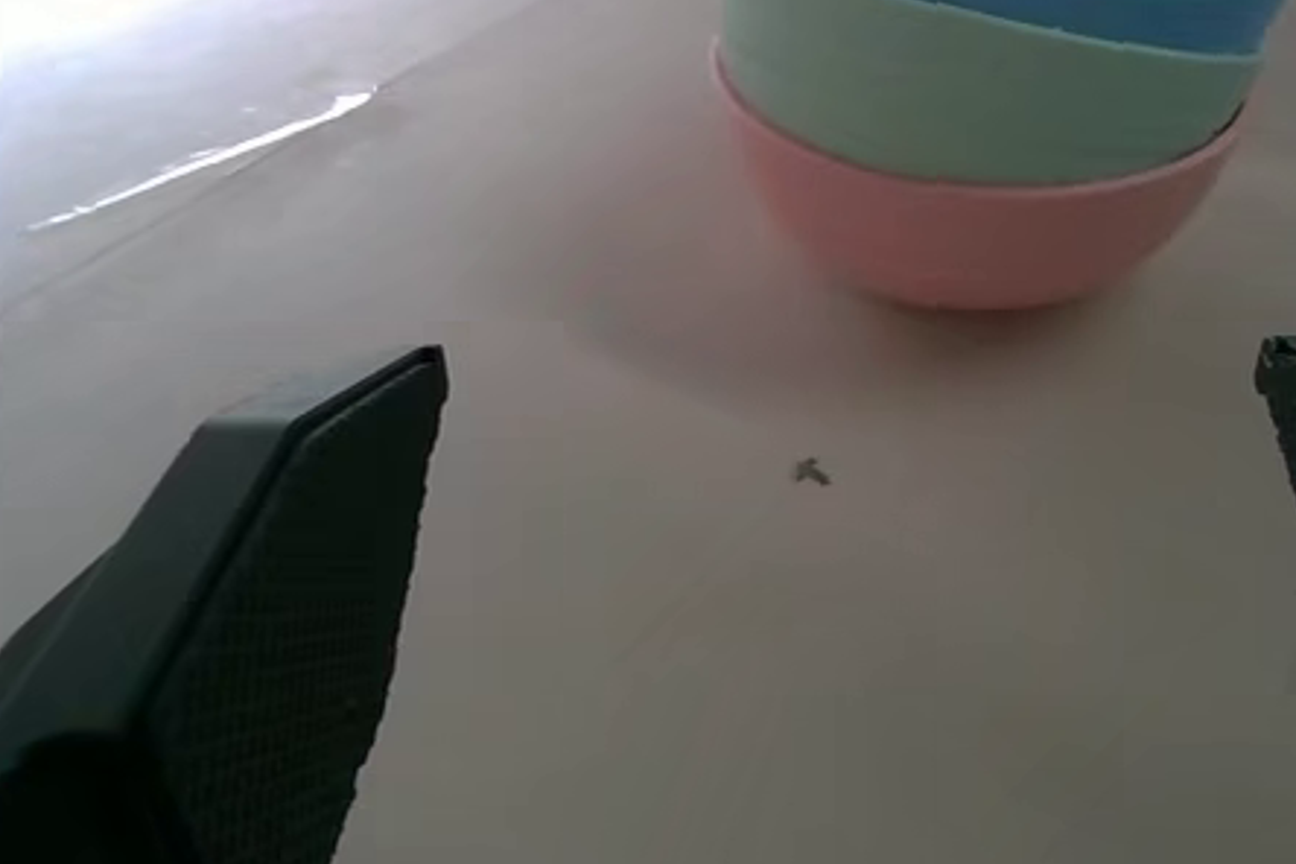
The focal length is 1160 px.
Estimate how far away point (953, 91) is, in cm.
23.0
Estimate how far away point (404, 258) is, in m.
0.311
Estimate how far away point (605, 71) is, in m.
0.397
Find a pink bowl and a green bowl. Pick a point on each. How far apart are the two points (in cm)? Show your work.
Pink bowl: pixel (961, 220), depth ≈ 24.4 cm
Green bowl: pixel (967, 89), depth ≈ 22.9 cm
Difference in the image plane ≈ 2.5 cm
Depth difference = 24.4 − 22.9 = 1.5 cm
Distance = √(difference in the image plane² + depth difference²) = √(2.5² + 1.5²) = 2.9 cm
